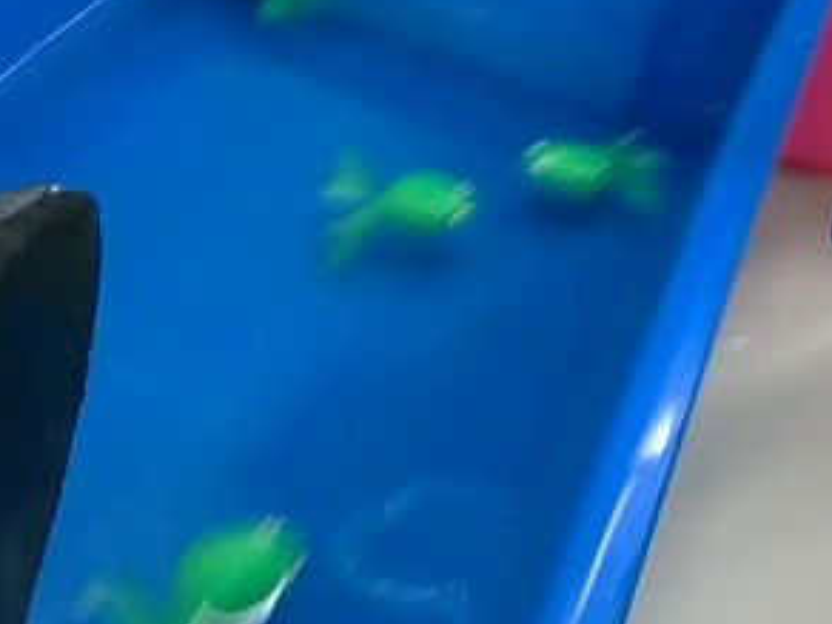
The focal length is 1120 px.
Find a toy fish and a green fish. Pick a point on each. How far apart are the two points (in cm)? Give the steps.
Toy fish: pixel (425, 203), depth ~ 27.5 cm
Green fish: pixel (571, 169), depth ~ 28.9 cm
Gap in the image plane ~ 3.9 cm
Depth gap = 28.9 - 27.5 = 1.4 cm
Total distance = sqrt(gap in the image plane**2 + depth gap**2) = sqrt(3.9**2 + 1.4**2) = 4.1 cm
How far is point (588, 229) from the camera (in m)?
0.285
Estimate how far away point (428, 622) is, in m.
0.195
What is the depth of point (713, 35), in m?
0.285
